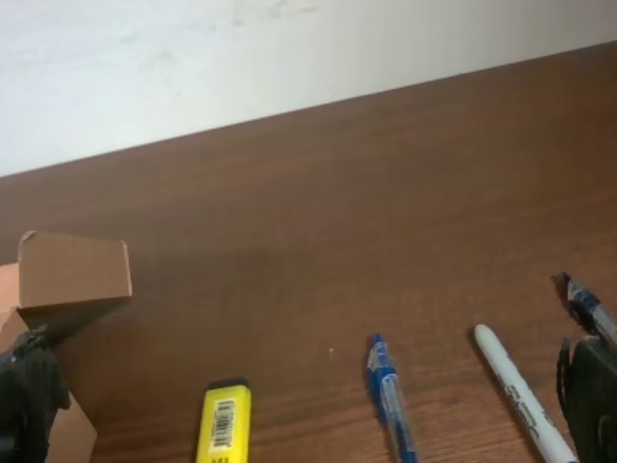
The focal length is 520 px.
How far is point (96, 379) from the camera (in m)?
0.324
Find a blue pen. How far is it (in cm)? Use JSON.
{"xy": [384, 381], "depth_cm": 27.6}
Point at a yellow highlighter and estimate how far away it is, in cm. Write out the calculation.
Location: (225, 431)
Edges: (202, 419), (248, 422)
Apparent span = √((248 − 202)² + (422 − 419)²) = 46 px
True span ≈ 2.4 cm
Distance from the camera = focal length × true span / apparent span = 520 × 2.4 / 46 = 27.1 cm
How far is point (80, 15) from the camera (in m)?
0.546
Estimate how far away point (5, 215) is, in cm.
53.2
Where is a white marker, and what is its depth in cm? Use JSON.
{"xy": [525, 404], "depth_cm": 25.0}
